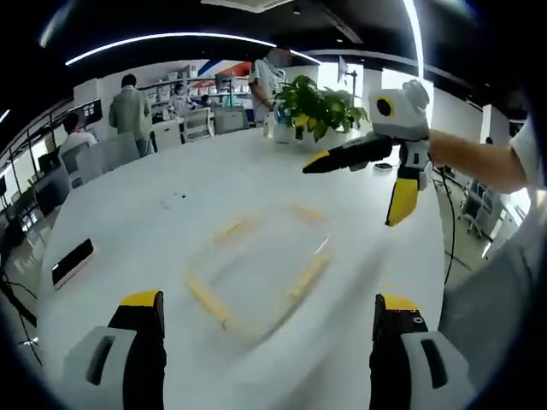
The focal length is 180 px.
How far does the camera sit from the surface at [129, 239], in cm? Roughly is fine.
28 cm.
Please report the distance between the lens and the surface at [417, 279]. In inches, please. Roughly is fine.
9 in.
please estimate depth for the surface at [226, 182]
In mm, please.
487 mm.
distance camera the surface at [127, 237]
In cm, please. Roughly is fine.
29 cm.
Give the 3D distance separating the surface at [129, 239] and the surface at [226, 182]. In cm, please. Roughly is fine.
30 cm.
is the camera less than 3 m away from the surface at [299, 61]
Nope.
